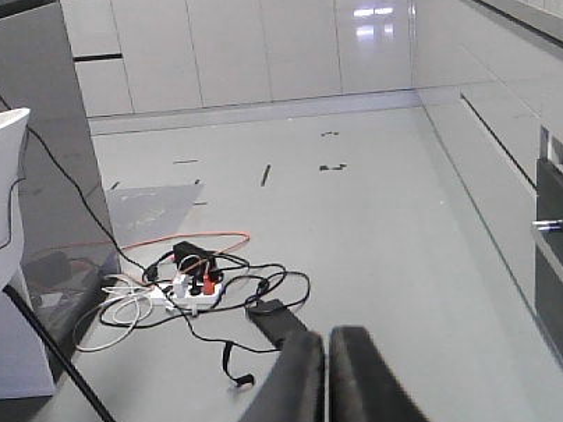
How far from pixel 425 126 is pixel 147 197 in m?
1.446

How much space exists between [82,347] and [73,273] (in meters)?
0.208

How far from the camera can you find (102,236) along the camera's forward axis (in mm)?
2183

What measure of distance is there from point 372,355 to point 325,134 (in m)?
3.452

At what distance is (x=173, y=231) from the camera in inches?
101.71

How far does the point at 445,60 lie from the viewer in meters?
2.586

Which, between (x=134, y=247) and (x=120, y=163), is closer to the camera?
(x=134, y=247)

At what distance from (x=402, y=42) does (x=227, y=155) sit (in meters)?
1.139

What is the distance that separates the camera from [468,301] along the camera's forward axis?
1901 mm

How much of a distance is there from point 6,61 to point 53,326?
67.8 cm

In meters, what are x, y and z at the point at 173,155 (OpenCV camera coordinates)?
(-0.537, -0.278, 3.468)

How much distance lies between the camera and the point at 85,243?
81.13 inches

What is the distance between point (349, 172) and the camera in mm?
2970

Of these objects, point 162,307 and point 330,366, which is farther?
point 162,307

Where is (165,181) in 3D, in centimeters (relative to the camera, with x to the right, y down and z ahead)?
(-51.9, -13.1, 311.8)

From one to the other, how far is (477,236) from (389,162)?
83.8 cm

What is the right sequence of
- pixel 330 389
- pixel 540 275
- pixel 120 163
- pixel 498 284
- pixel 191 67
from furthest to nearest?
1. pixel 191 67
2. pixel 120 163
3. pixel 498 284
4. pixel 540 275
5. pixel 330 389

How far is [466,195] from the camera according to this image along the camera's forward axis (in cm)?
258.0

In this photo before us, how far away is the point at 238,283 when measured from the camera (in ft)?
7.053

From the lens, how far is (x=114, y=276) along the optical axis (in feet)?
7.432

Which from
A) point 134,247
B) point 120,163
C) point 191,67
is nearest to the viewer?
point 134,247

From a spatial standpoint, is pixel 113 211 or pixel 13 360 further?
pixel 113 211

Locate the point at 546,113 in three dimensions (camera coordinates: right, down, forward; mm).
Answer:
(523, -192, 1330)
